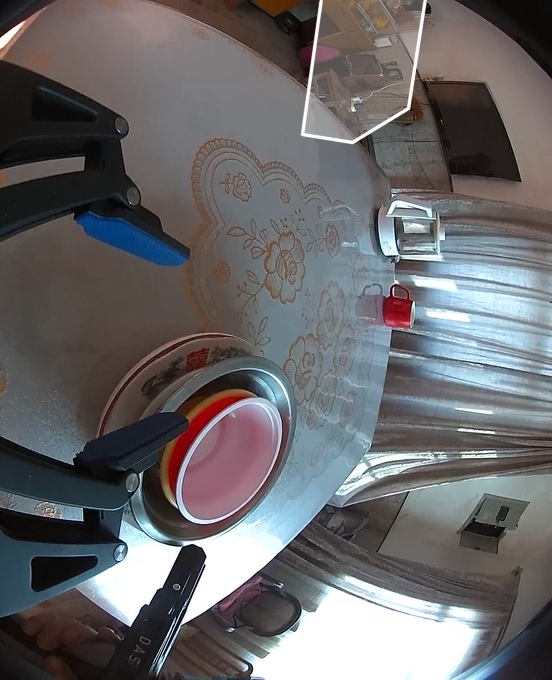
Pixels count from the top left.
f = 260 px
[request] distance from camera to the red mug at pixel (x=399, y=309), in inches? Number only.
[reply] 25.2
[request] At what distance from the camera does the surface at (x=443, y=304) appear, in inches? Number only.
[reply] 55.5
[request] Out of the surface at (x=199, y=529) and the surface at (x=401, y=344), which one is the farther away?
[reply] surface at (x=401, y=344)
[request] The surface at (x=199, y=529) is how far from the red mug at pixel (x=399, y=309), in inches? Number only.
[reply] 27.0
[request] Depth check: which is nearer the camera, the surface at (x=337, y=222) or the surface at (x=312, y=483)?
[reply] surface at (x=337, y=222)
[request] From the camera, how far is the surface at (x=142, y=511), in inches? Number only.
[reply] 5.1
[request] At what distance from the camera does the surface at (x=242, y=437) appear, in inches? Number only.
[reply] 9.2
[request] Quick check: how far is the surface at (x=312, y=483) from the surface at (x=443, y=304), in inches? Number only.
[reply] 60.8
